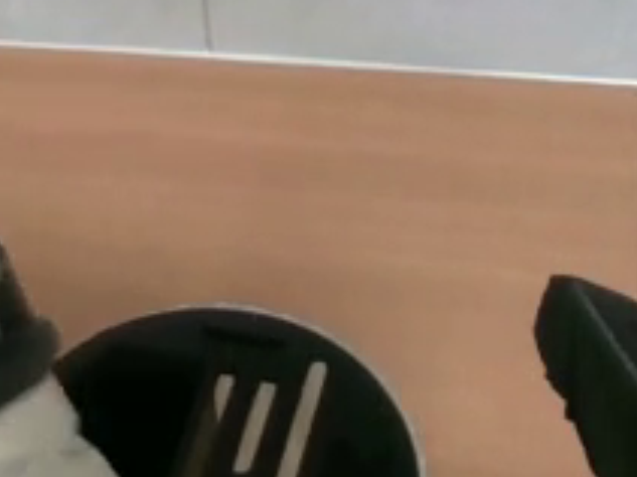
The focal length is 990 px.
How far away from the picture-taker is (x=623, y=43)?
750 millimetres

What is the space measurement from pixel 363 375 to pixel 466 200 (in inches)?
14.73

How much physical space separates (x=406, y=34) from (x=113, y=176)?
24.0 centimetres

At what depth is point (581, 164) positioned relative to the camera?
2.403 feet

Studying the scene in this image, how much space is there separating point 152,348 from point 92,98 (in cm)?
48.0

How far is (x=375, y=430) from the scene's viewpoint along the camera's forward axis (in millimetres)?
344

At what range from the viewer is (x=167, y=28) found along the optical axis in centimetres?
79.6

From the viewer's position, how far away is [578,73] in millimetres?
772

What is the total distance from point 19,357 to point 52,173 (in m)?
0.507

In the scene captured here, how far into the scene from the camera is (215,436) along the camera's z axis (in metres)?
0.340

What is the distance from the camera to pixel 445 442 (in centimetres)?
57.5

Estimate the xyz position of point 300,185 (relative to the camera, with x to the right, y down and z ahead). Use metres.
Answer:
(-0.017, -0.037, 0.741)

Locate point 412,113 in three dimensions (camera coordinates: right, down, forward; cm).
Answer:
(6.3, -9.0, 76.5)

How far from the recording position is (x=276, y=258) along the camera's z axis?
2.260ft

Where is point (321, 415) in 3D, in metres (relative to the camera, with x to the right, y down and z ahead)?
(0.000, 0.062, 0.348)

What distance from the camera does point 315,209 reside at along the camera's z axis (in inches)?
28.44
